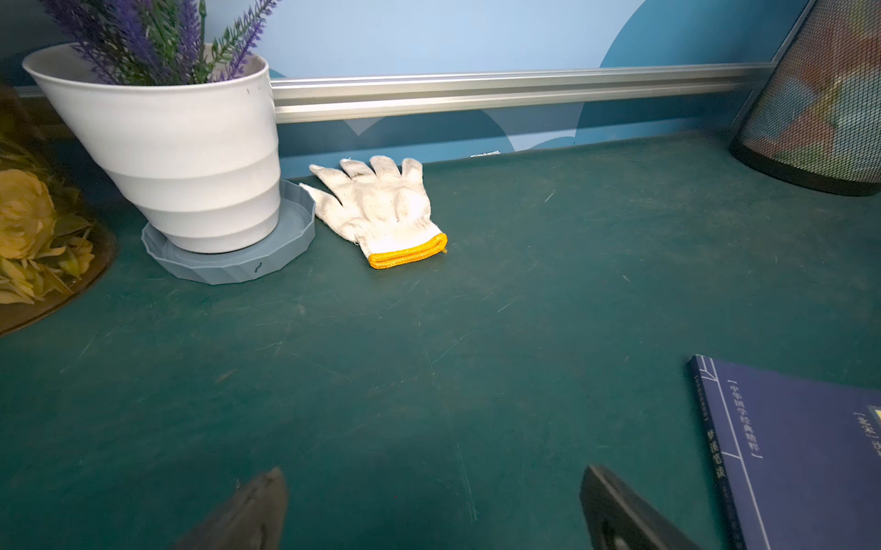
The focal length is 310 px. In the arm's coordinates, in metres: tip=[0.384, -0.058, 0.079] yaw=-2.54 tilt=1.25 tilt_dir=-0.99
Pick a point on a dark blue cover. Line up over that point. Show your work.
Dark blue cover: pixel (794, 432)
Where the gripper would land: (430, 509)
Error right in the picture ≈ 0.211 m
Error up in the picture ≈ 0.036 m
Picture right, in the arm's axes = (cos(yaw), sin(yaw)) = (cos(-2.54), sin(-2.54)) = (-0.824, -0.566)
Picture up, in the arm's axes = (-sin(yaw), cos(yaw)) = (0.566, -0.824)
Move = error right · picture right + error up · picture up = 0.211 · (-0.824, -0.566) + 0.036 · (0.566, -0.824) = (-0.153, -0.149) m
Goal = tip + move = (0.384, -0.058) + (-0.153, -0.149) = (0.231, -0.207) m
Length of the move = √((-0.153)² + (-0.149)²) = 0.214 m
Lined up before moving (within 0.02 m)? 0.214 ≥ 0.02, so no
